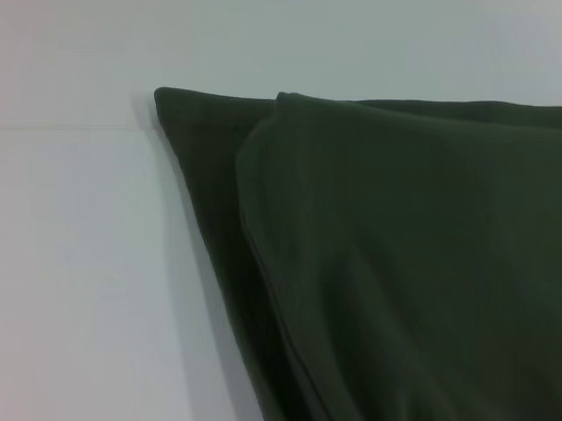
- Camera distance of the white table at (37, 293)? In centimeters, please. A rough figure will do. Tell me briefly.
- Seen from the camera, the white table at (37, 293) lies at a depth of 24 cm.
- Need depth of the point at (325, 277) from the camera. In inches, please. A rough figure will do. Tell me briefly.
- The estimated depth of the point at (325, 277) from the camera is 11 in.
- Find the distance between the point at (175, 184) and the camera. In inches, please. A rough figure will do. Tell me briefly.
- The range from the camera to the point at (175, 184) is 11 in.
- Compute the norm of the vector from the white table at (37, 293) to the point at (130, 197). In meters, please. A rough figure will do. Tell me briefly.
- The estimated distance from the point at (130, 197) to the white table at (37, 293) is 0.06 m.
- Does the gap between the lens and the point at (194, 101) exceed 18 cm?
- Yes
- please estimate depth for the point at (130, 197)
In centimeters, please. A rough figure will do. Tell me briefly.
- In camera coordinates, the point at (130, 197) has a depth of 27 cm.
